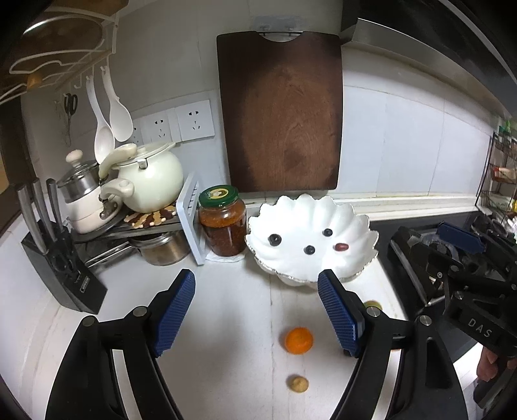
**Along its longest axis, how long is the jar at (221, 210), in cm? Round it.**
Roughly 16 cm at its longest.

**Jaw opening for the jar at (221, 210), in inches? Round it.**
About 4 in.

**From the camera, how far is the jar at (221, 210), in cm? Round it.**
I'd say 38 cm.

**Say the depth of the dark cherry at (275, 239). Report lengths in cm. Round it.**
It's 44 cm away.

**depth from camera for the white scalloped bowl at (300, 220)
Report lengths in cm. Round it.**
Roughly 51 cm.

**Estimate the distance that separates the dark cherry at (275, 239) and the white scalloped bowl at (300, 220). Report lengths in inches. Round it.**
I get 4 in.

